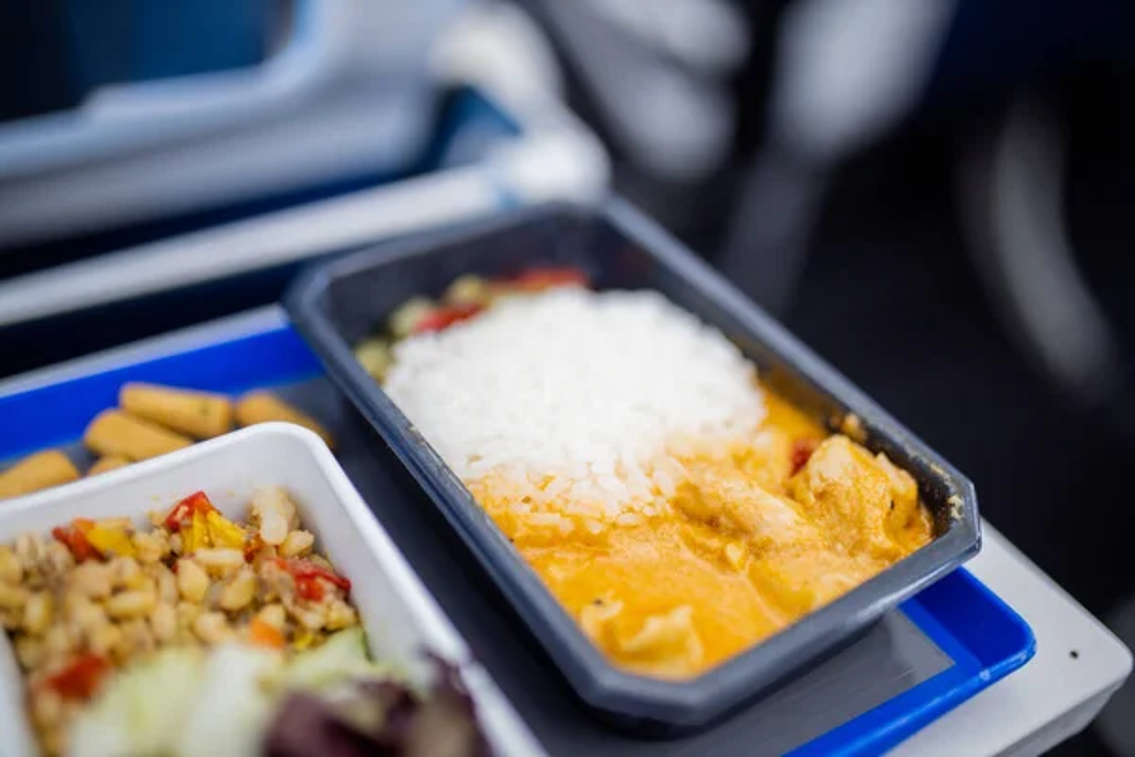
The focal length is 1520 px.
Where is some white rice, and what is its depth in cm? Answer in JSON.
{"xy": [576, 398], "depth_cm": 37.6}
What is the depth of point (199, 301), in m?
0.423
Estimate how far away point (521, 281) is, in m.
0.427
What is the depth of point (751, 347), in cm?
38.5
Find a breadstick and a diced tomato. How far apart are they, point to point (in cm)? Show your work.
Breadstick: pixel (180, 409), depth ≈ 36.8 cm
Diced tomato: pixel (549, 279), depth ≈ 42.7 cm
Difference in the image plane ≈ 9.6 cm
Depth difference = 42.7 − 36.8 = 5.9 cm
Distance = √(difference in the image plane² + depth difference²) = √(9.6² + 5.9²) = 11.3 cm
